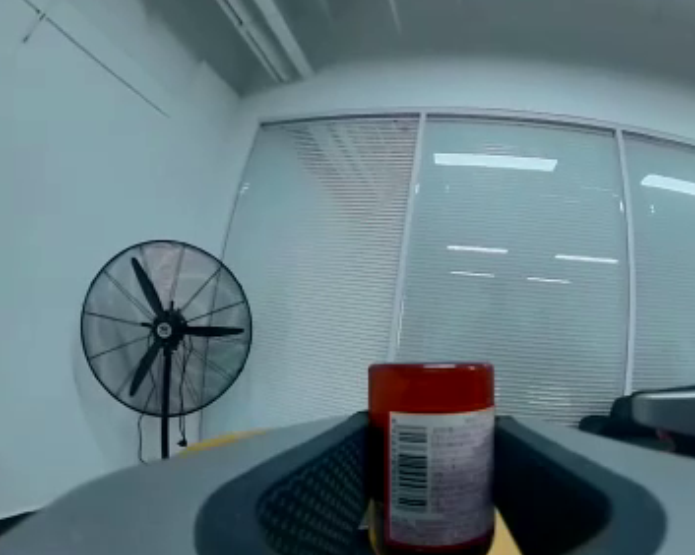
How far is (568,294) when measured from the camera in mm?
1066

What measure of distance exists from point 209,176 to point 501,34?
2065mm

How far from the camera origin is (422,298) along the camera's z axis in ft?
4.33

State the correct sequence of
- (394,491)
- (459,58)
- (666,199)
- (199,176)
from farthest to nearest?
(199,176)
(459,58)
(666,199)
(394,491)

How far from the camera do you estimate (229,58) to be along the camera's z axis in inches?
71.30

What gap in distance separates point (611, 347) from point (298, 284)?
1.53 metres

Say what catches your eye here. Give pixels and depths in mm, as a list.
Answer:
- bottle [432, 483]: 78 mm

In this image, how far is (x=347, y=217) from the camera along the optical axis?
60.24 inches

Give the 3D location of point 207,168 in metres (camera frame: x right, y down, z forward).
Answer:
(-0.902, -0.674, 1.828)

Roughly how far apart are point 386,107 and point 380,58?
45.4cm

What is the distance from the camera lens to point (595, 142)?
43.61 inches

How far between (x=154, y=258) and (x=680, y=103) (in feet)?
9.75

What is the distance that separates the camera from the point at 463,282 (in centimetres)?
125.9

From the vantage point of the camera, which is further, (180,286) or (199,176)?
(199,176)

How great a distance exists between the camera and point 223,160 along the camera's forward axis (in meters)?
1.90

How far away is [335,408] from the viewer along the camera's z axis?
4.501 ft

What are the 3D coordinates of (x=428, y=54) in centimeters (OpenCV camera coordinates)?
(43.1, -141.0, 155.2)

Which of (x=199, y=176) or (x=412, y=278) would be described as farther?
(x=199, y=176)
